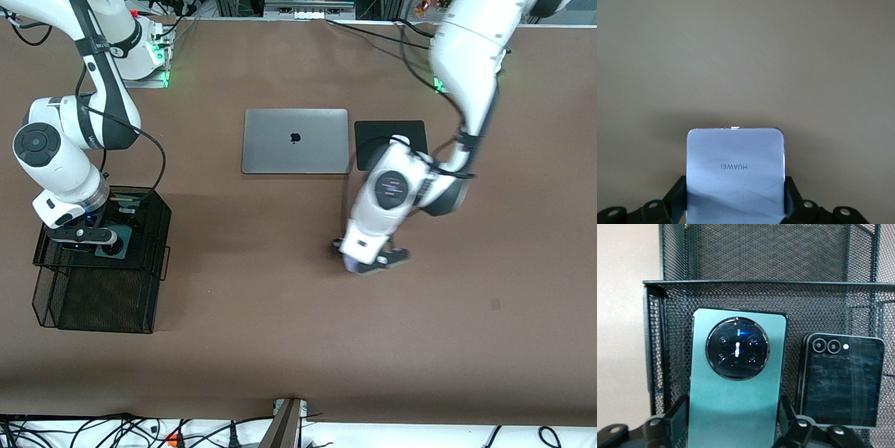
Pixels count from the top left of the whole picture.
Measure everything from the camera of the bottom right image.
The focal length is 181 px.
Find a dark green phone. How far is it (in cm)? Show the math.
Location: (736, 392)
Endpoints: (690, 377), (780, 382)
Span in pixels = √((780 − 690)² + (382 − 377)²) = 90 px
Actual span ≈ 6.9 cm
Depth = focal length × actual span / span in pixels = 181 × 6.9 / 90 = 13.9 cm
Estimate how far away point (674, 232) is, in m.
0.18
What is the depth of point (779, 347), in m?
0.13
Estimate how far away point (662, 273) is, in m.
0.16
